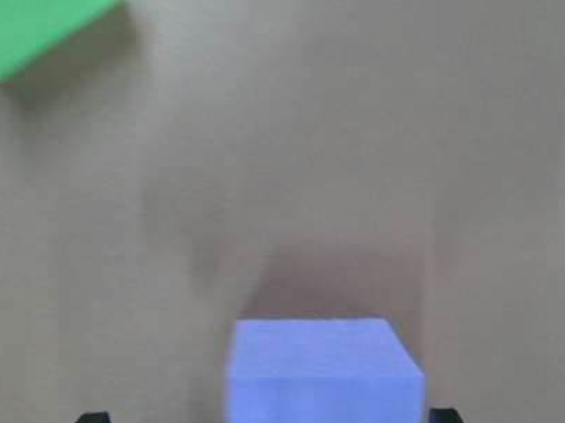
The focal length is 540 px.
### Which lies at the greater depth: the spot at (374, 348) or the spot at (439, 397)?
The spot at (439, 397).

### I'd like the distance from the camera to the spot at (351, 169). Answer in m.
0.213 meters.

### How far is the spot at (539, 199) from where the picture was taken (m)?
0.214 meters.

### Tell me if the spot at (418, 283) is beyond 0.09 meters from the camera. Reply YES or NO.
YES.

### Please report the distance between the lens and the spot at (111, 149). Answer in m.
0.211 meters.

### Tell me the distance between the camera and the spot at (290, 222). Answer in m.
0.214 meters.

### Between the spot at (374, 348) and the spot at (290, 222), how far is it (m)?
0.061 meters.

